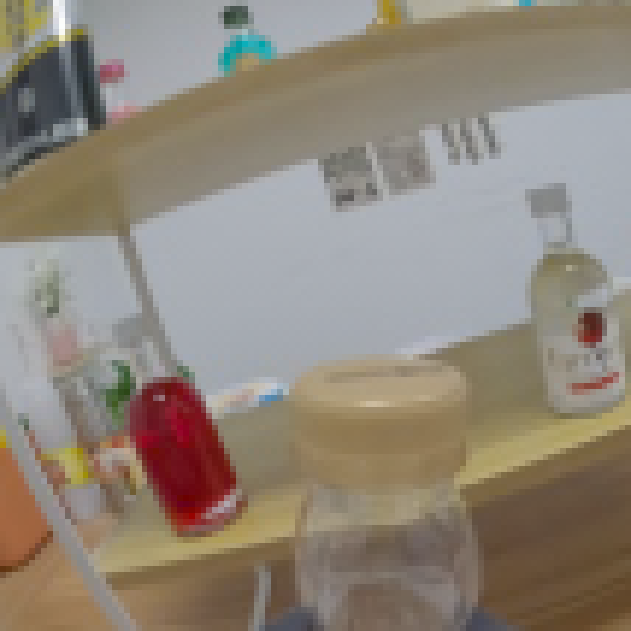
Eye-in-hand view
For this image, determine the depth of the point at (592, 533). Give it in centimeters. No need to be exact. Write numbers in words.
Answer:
Thirty-two centimetres
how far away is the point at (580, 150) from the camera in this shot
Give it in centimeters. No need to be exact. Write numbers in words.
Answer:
One hundred ninety centimetres
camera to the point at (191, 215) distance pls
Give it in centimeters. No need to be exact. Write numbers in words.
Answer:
Two hundred three centimetres
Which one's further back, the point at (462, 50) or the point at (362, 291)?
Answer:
The point at (362, 291)
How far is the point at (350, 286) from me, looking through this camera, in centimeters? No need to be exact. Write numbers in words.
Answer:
Two hundred four centimetres
